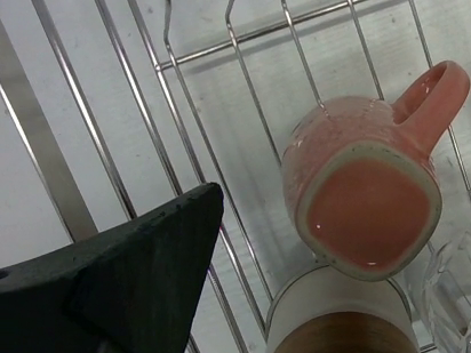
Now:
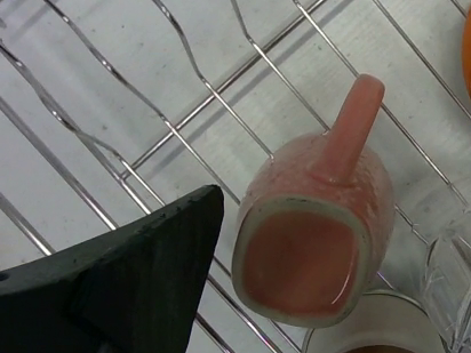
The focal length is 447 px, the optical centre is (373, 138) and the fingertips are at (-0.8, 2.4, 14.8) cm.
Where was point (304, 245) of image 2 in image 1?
[380, 198]
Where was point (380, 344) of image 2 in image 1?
[363, 312]
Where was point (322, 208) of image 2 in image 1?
[411, 169]
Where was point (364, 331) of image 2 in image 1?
[350, 298]
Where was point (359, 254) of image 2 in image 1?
[427, 223]
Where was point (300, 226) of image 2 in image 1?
[384, 179]
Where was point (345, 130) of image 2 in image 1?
[437, 106]
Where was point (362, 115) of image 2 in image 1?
[454, 98]
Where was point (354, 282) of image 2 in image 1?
[409, 248]
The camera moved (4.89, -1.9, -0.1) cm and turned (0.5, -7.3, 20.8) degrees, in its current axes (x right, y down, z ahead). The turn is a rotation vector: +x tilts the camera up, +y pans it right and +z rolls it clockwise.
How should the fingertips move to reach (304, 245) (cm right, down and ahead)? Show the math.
In image 1: (380, 198)
Lens distortion: small
Corrected for the turn = (380, 198) rotated by (-0.5, 7.3, -20.8) degrees = (458, 186)
Shift in x = 458 - 304 = 154 px
Pixels from centre = 458 - 373 = 85 px
Depth = (focal length × move right - pixels from centre × move ahead) / shift = (447 × 4.89 - 85 × (-0.1)) / 154 = (2185.83 - (-8.5)) / 154 = 2194.33 / 154 = 14.2 cm
Right of the camera = (x - centre x) × depth / focal length = (304 - 373) × 14.2 / 447 = -2.2 cm
Down from the camera = (y - centre y) × depth / focal length = (245 - 138) × 14.2 / 447 = 3.4 cm
From the fingertips = (right, down, depth) - fingertips = (-2.2, 3.4, 14.2) - (-0.8, 2.4, 14.8) = (-1.4, 1.0, -0.6) cm
Is that point where the fingertips would close? yes
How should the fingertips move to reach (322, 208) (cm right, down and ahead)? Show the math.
In image 1: (411, 169)
Lens distortion: small
Corrected for the turn = (411, 169) rotated by (-0.5, 7.3, -20.8) degrees = (478, 147)
Shift in x = 478 - 322 = 156 px
Pixels from centre = 478 - 373 = 105 px
Depth = (focal length × move right - pixels from centre × move ahead) / shift = (447 × 4.89 - 105 × (-0.1)) / 156 = (2185.83 - (-10.5)) / 156 = 2196.33 / 156 = 14.1 cm
Right of the camera = (x - centre x) × depth / focal length = (322 - 373) × 14.1 / 447 = -1.6 cm
Down from the camera = (y - centre y) × depth / focal length = (208 - 138) × 14.1 / 447 = 2.2 cm
From the fingertips = (right, down, depth) - fingertips = (-1.6, 2.2, 14.1) - (-0.8, 2.4, 14.8) = (-0.8, -0.2, -0.7) cm
Is that point where the fingertips would close? yes
